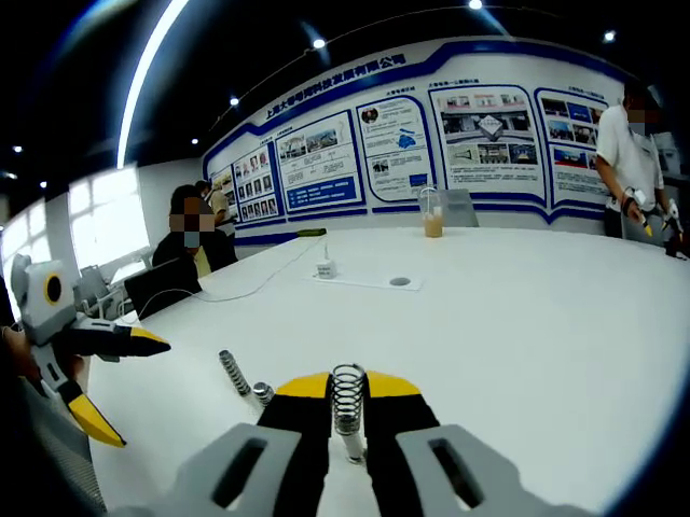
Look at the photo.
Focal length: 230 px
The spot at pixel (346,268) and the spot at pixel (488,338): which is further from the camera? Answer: That would be the spot at pixel (346,268).
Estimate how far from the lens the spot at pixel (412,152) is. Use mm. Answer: It's 1869 mm away.
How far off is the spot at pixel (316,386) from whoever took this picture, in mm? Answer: 87 mm, roughly.
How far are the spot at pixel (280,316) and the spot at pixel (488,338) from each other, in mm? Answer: Estimated: 326 mm.
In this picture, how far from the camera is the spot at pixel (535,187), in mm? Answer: The camera is 1384 mm from the spot at pixel (535,187).
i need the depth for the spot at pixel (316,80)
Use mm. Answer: It's about 1993 mm away.
